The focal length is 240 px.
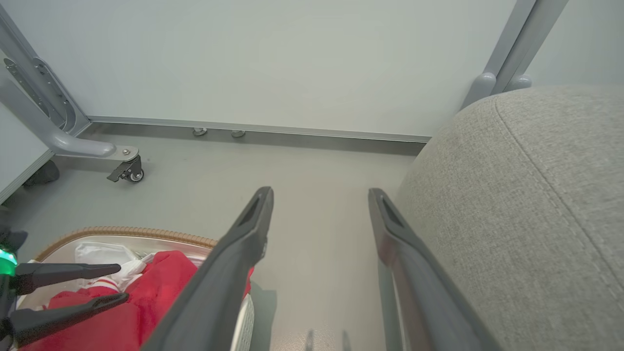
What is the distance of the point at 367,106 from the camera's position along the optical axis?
513mm

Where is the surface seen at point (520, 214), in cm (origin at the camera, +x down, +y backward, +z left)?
(2.5, -14.6, -13.0)

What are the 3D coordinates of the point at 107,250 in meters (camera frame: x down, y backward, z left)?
(0.105, -0.326, 0.287)

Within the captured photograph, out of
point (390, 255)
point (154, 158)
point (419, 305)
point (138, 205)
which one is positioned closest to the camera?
point (419, 305)

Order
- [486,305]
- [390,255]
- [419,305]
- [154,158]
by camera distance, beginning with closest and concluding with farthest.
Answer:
[419,305] < [390,255] < [486,305] < [154,158]

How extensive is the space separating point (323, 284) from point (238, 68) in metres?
0.444

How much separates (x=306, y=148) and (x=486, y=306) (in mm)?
532

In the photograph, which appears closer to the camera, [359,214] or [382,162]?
[359,214]

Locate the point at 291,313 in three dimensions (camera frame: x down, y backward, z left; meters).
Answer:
(0.221, -0.380, 0.033)

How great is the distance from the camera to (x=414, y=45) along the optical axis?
1.365 feet

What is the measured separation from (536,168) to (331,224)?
36.6 cm

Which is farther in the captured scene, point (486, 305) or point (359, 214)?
point (359, 214)

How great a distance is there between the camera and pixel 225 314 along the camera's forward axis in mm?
62

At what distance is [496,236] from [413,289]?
12.8 centimetres

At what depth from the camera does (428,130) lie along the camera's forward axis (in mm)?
542

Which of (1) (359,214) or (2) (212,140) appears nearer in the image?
(1) (359,214)

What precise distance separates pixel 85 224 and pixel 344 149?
2.011 ft

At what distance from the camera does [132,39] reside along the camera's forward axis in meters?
0.457

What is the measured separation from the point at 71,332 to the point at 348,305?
0.351 meters

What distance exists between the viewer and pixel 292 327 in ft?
1.202

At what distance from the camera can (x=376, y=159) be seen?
1.990 feet

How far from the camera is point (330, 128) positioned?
0.568 m

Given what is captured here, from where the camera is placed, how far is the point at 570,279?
11.3 centimetres
